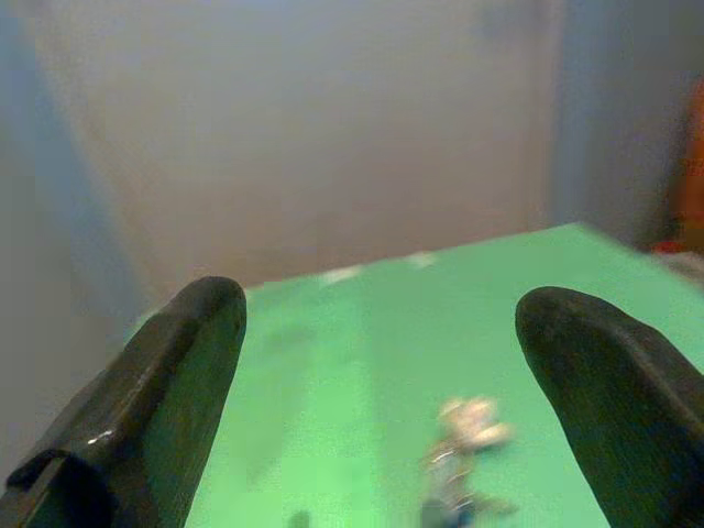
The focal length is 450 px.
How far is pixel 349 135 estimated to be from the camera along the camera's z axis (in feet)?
3.02

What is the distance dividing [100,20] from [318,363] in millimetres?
764

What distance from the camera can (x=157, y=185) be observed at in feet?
2.99

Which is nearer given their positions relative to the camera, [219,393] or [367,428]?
[219,393]

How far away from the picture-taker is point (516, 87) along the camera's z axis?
927 millimetres

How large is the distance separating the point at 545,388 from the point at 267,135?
881 mm

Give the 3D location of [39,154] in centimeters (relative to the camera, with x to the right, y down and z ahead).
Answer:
(-60.8, -21.2, 86.3)

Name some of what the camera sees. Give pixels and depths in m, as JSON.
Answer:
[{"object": "keys", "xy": [462, 451], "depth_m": 0.321}]

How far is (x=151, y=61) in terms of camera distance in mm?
827

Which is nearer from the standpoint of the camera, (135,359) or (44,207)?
(135,359)

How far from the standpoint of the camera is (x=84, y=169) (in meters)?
0.88

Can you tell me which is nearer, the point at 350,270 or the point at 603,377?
the point at 603,377

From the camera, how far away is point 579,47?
90.9cm

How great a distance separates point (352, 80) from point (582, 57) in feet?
1.57

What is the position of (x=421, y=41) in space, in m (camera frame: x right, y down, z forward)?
(0.131, -0.431, 0.864)

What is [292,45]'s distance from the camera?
0.84m

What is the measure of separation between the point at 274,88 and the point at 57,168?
453 millimetres

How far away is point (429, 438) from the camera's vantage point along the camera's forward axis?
1.105 feet
